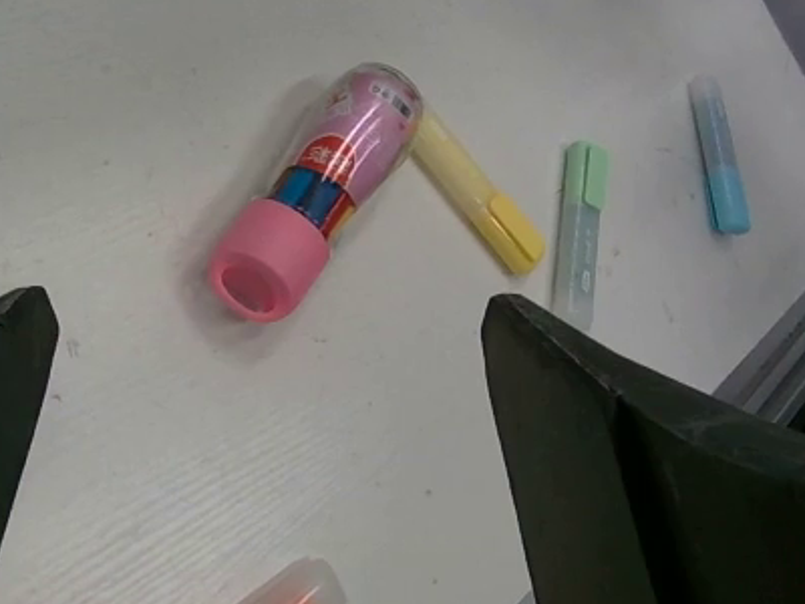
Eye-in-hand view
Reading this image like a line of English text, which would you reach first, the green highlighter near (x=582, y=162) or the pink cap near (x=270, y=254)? the pink cap
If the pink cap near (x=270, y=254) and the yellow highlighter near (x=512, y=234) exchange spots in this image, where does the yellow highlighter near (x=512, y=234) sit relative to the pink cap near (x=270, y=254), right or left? left
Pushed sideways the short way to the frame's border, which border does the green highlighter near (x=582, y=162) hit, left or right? right
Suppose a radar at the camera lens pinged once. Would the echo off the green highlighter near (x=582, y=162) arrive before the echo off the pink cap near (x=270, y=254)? no
